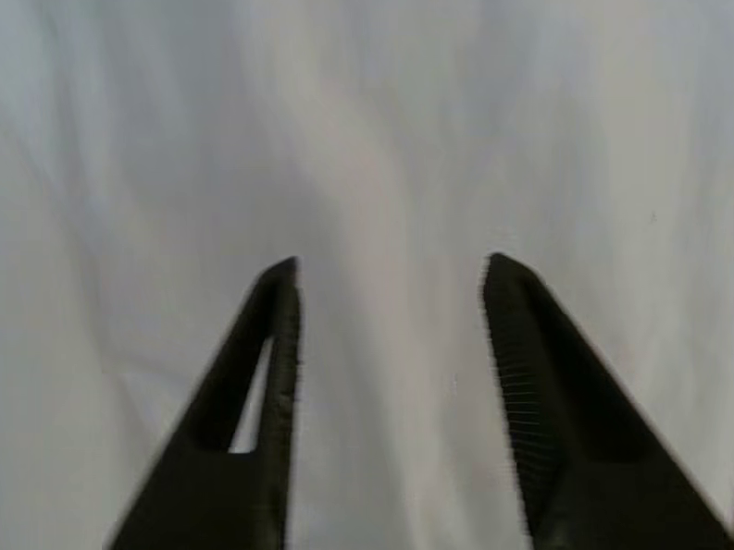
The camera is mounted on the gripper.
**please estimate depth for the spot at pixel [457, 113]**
Approx. 21.9 centimeters.

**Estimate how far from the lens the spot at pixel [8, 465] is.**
Approx. 19.1 centimeters.

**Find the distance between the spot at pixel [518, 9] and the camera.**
Approx. 22.4 centimeters.

